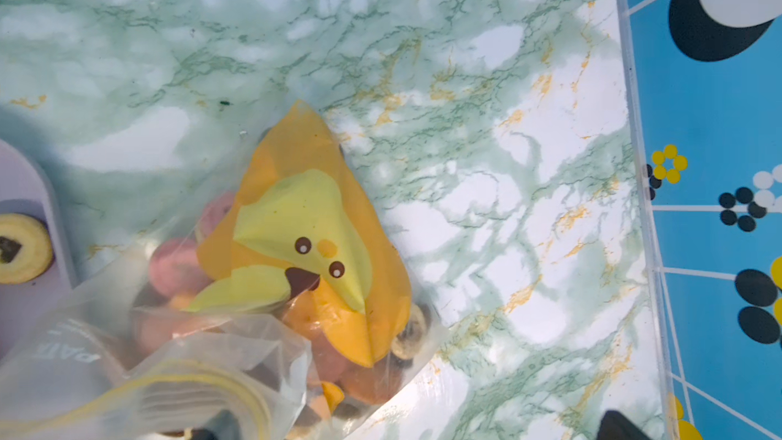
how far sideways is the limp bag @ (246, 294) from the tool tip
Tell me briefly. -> Should be 77 mm left.
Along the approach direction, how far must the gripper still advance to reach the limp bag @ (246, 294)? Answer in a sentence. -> The limp bag @ (246, 294) is 78 mm ahead.
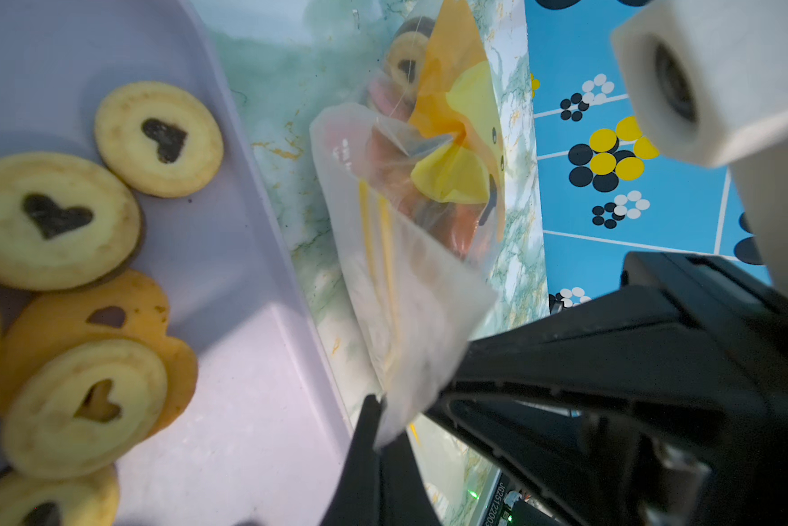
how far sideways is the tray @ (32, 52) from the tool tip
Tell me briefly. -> Should be 84 mm left.
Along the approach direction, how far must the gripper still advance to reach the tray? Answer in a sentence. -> The tray is 23 mm ahead.
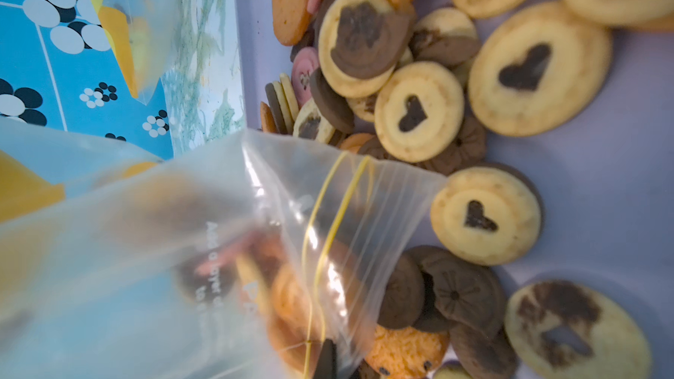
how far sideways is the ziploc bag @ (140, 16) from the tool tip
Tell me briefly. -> Should be 250 mm left.
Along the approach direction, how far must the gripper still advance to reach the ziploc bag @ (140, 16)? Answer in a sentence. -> The ziploc bag @ (140, 16) is 334 mm ahead.
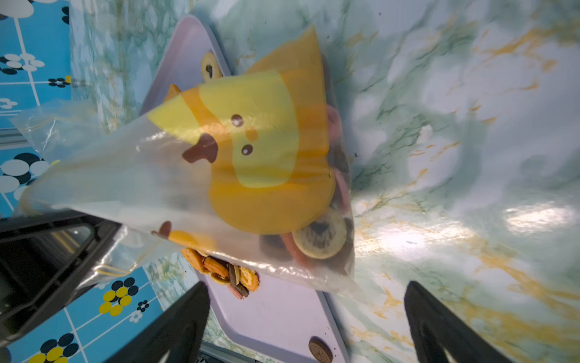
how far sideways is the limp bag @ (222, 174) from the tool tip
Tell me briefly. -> Should be 44 mm left.
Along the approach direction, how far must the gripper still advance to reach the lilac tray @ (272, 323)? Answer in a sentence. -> The lilac tray is 93 mm ahead.
